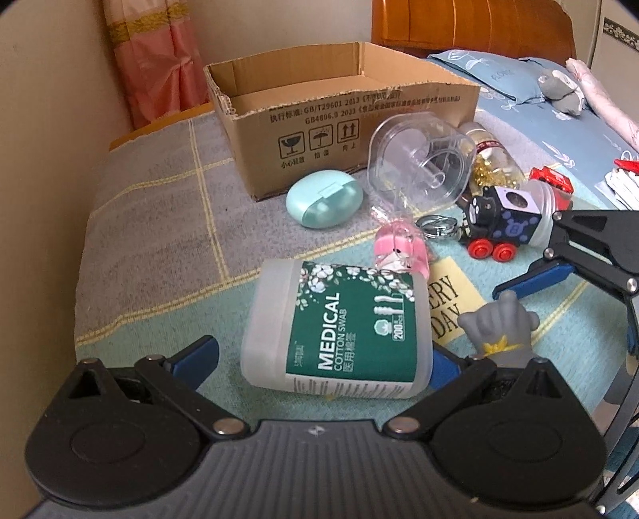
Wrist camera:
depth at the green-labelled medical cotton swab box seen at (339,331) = 12.3 cm
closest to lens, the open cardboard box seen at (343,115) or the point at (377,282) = The point at (377,282)
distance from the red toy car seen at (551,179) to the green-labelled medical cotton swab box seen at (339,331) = 26.6 cm
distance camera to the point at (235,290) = 18.8 cm
